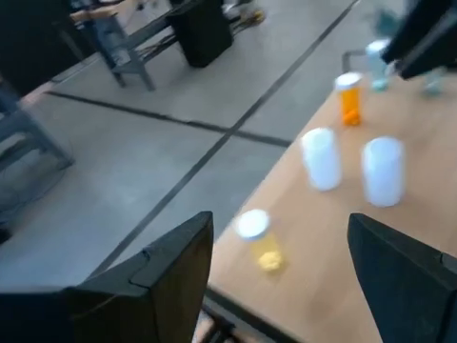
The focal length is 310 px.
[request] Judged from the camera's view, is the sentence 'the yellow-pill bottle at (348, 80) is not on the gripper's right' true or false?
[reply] false
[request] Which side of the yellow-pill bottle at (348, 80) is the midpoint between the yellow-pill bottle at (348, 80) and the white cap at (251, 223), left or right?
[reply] left
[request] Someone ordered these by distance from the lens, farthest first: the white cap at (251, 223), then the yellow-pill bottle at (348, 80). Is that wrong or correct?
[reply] wrong
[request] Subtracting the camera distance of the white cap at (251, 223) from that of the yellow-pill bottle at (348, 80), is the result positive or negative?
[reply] positive
